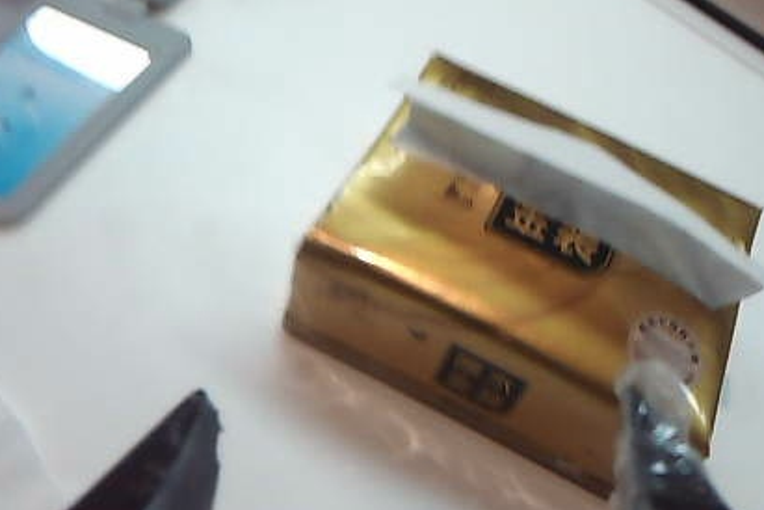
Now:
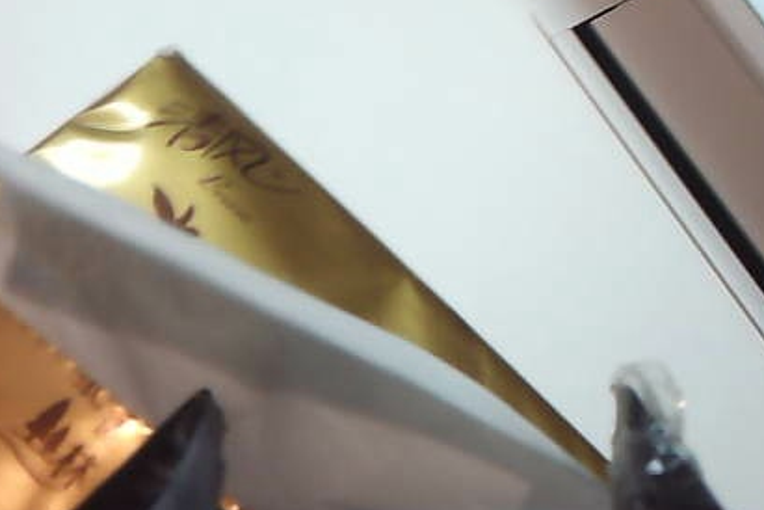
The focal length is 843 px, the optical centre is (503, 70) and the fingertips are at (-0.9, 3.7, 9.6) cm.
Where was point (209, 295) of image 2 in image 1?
[496, 145]
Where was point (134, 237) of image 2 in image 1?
[461, 119]
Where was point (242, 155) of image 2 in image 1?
[484, 87]
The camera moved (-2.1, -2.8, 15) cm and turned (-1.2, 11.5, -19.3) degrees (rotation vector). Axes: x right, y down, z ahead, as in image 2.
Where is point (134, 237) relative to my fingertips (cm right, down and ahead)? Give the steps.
In image 1: (461, 119)
Lens distortion: small
Corrected for the turn = (461, 119) rotated by (1.2, -11.5, 19.3) degrees = (279, 57)
Parallax in y = 57 - 237 = -180 px
Pixels from centre = 57 - 70 = -13 px
Depth = (focal length · move down - pixels from centre · move ahead) / parallax = (843 · (-2.8) - (-13) · 15) / (-180) = (-2360.4 - (-195)) / (-180) = -2165.4 / (-180) = 12.0 cm
Right of the camera = (x - centre x) · depth / focal length = (134 - 503) · 12.0 / 843 = -5.3 cm
Down from the camera = (y - centre y) · depth / focal length = (237 - 70) · 12.0 / 843 = 2.4 cm
From the fingertips = (right, down, depth) - fingertips = (-5.3, 2.4, 12.0) - (-0.9, 3.7, 9.6) = (-4.4, -1.3, 2.4) cm
Would closing now pinch that exact spot? no
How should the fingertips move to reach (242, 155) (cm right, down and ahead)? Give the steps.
In image 1: (484, 87)
Lens distortion: small
Corrected for the turn = (484, 87) rotated by (1.2, -11.5, 19.3) degrees = (313, 34)
Parallax in y = 34 - 155 = -121 px
Pixels from centre = 34 - 70 = -36 px
Depth = (focal length · move down - pixels from centre · move ahead) / parallax = (843 · (-2.8) - (-36) · 15) / (-121) = (-2360.4 - (-540)) / (-121) = -1820.4 / (-121) = 15.0 cm
Right of the camera = (x - centre x) · depth / focal length = (242 - 503) · 15.0 / 843 = -4.6 cm
Down from the camera = (y - centre y) · depth / focal length = (155 - 70) · 15.0 / 843 = 1.5 cm
From the fingertips = (right, down, depth) - fingertips = (-4.6, 1.5, 15.0) - (-0.9, 3.7, 9.6) = (-3.7, -2.2, 5.4) cm
Would closing now pinch that exact spot? no
